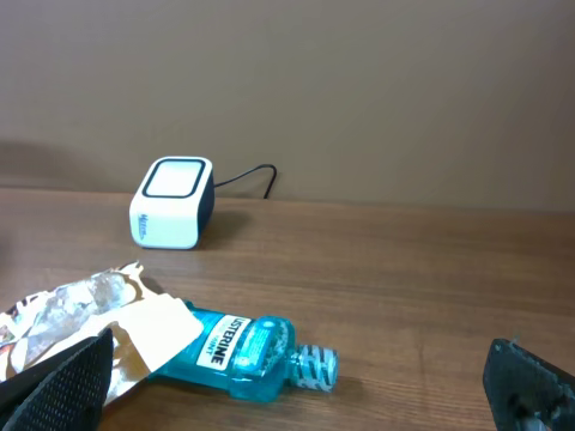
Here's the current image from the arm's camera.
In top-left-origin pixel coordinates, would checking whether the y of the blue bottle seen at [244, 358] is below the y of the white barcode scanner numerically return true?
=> no
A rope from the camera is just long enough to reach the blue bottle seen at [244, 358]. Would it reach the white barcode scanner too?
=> no
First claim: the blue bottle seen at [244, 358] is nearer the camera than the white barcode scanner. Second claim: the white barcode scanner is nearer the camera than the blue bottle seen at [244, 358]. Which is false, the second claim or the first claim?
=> the second claim
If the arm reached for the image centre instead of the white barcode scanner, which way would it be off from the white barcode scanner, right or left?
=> right
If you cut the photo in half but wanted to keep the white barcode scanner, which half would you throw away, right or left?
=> right
